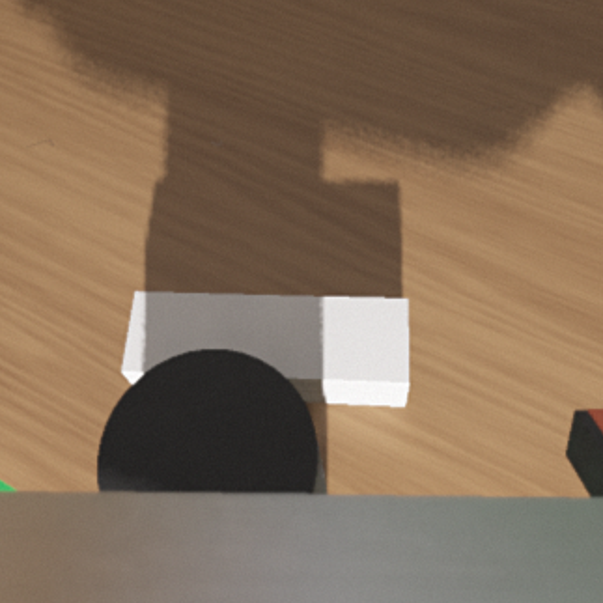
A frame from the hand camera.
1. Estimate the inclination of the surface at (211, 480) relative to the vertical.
90 degrees
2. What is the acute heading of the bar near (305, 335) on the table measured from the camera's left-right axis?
3 degrees
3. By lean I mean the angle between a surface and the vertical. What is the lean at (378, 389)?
1 degree
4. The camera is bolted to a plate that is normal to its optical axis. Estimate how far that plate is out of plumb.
66 degrees
